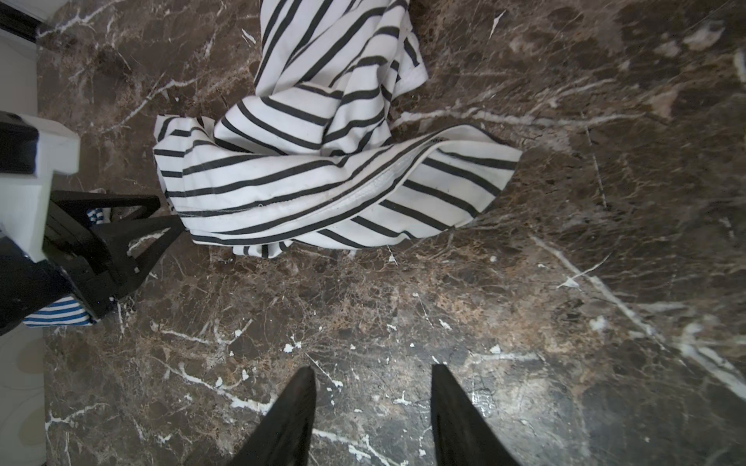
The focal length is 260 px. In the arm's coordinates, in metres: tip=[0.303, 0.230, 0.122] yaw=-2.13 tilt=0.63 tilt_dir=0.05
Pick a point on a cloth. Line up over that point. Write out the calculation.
Cloth: pixel (293, 170)
Where the gripper would land: (431, 309)
Gap right in the image ~ -0.090 m
Gap up in the image ~ 0.096 m
Image right, in the arm's axes = (cos(yaw), sin(yaw)) = (cos(-2.13), sin(-2.13)) = (-0.531, -0.848)
Image up, in the arm's axes = (-sin(yaw), cos(yaw)) = (0.848, -0.531)
Move = gap right * image right + gap up * image up = -0.090 * (-0.531, -0.848) + 0.096 * (0.848, -0.531) = (0.129, 0.025) m
Goal = tip + move = (0.303, 0.230) + (0.129, 0.025) = (0.432, 0.255) m
Length of the move = sqrt(0.129**2 + 0.025**2) = 0.131 m
Lined up to begin with (within 0.02 m)? 0.131 >= 0.02, so no
